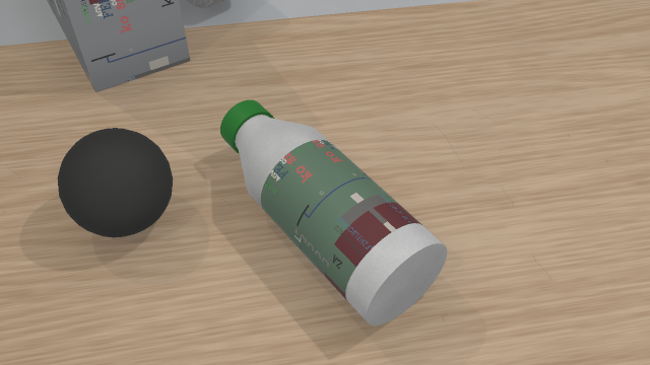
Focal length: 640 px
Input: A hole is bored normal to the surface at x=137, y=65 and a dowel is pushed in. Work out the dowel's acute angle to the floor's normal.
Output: About 90°
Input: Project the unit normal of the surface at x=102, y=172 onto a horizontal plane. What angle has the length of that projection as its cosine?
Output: About 57°
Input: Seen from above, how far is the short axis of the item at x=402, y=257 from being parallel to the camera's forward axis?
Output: About 52°
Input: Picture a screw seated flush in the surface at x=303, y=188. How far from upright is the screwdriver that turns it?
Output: About 32°
